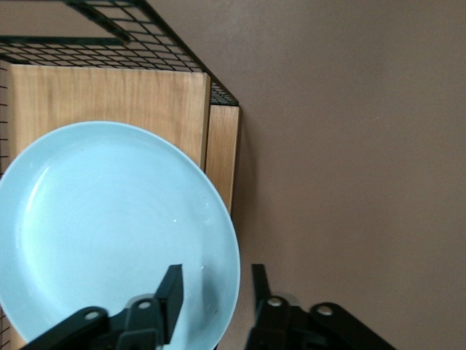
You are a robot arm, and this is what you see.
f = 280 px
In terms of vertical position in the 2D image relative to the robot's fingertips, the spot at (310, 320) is further down.
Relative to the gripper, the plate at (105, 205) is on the left.
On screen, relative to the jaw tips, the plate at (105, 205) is higher.
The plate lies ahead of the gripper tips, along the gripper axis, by 0.037m.
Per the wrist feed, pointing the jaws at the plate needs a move up.
